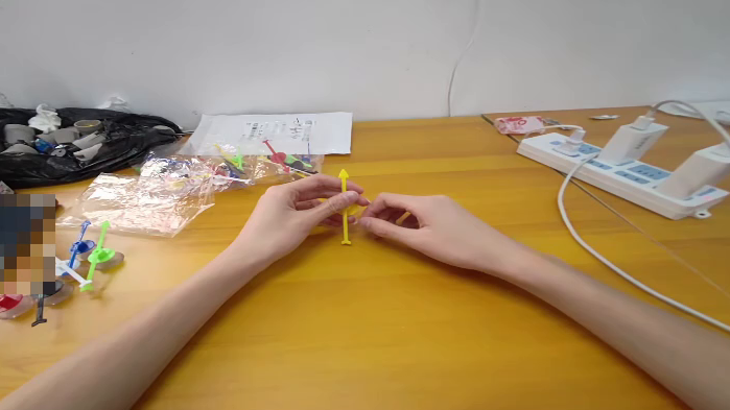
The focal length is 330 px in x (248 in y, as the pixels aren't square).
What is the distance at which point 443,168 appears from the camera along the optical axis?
1.618 feet

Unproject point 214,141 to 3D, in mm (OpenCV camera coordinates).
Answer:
(-252, -141, 524)

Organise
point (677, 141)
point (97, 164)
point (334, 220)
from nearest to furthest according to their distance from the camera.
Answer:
point (334, 220) → point (97, 164) → point (677, 141)

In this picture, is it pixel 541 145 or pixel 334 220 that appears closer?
pixel 334 220

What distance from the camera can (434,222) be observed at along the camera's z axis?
0.286m

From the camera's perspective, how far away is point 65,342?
0.768 feet

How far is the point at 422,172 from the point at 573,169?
0.182 m

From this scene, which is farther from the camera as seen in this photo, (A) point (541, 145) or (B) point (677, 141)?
(B) point (677, 141)

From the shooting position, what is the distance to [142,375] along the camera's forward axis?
19.1 cm

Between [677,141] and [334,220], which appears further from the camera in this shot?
[677,141]

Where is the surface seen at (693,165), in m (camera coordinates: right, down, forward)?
(0.318, -0.051, 0.364)

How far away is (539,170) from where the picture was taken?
475 millimetres

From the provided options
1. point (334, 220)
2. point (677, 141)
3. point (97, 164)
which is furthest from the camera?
point (677, 141)

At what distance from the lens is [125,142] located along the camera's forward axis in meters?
0.450

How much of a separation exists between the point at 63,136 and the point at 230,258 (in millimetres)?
505

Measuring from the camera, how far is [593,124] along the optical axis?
2.100 feet

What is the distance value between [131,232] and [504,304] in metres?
0.377

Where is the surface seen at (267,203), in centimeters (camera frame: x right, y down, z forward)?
(-8.9, -0.2, 28.8)

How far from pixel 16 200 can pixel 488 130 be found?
2.623 feet

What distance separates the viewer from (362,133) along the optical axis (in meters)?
0.662

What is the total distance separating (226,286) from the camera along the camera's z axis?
24.0cm

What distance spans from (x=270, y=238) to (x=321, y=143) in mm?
305

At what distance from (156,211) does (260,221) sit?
0.177m
